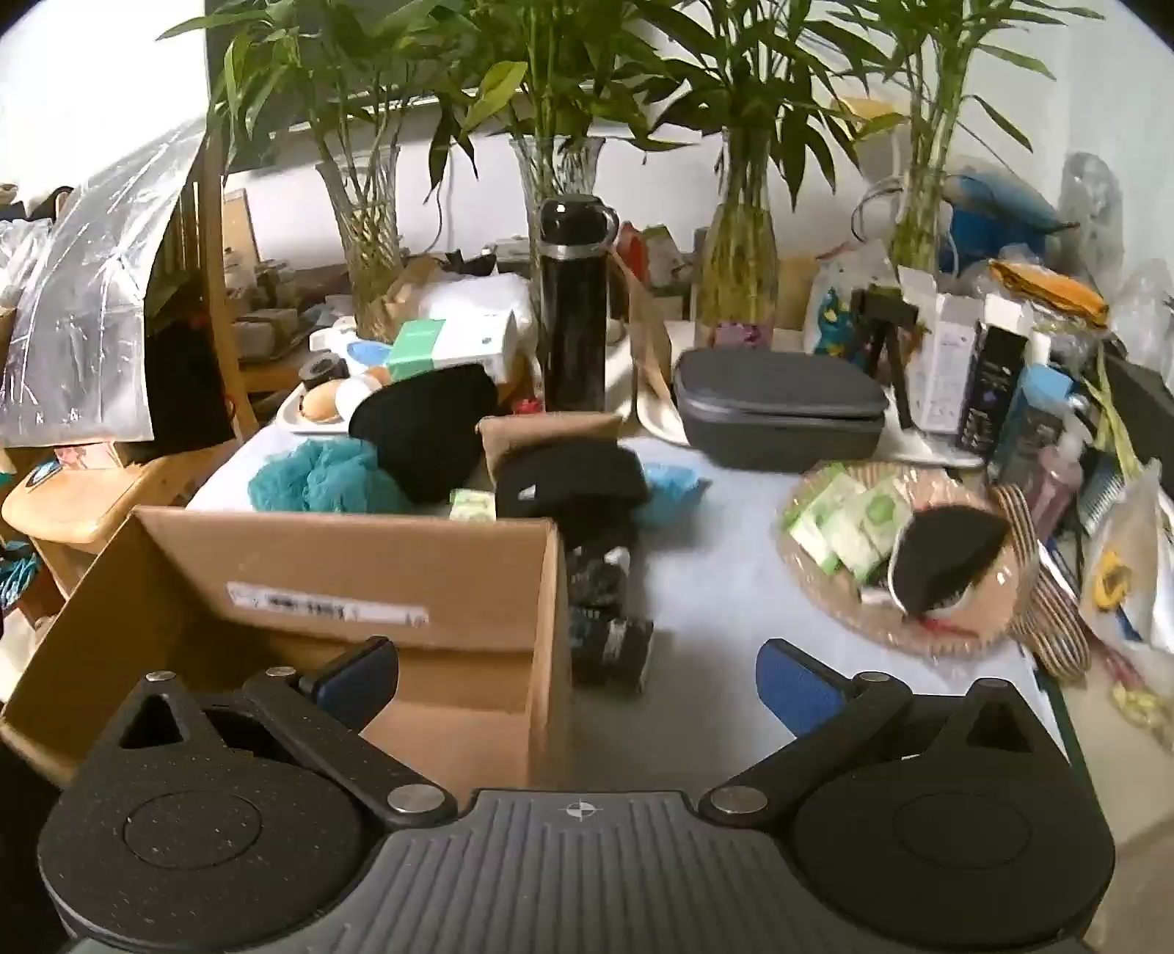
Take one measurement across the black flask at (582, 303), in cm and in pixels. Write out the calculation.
Real span ≈ 6.4 cm
Edges: (541, 303), (607, 303)
Span in the image = 607 - 541 = 66 px
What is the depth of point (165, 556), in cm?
26.7
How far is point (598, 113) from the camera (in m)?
0.47
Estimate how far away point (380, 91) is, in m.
0.48
